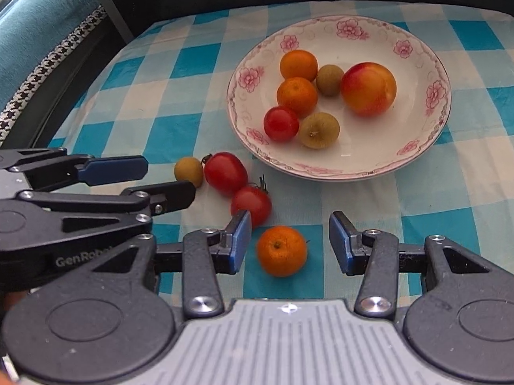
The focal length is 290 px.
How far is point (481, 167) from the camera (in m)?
0.195
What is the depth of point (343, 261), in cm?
10.0
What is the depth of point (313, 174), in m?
0.186
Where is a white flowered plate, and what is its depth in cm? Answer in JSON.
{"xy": [372, 146], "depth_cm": 21.7}
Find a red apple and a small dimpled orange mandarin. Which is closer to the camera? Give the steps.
Red apple: pixel (368, 86), depth ~ 20.6 cm
Small dimpled orange mandarin: pixel (298, 63), depth ~ 24.2 cm
Comparison: 20.6 < 24.2
Closer: red apple
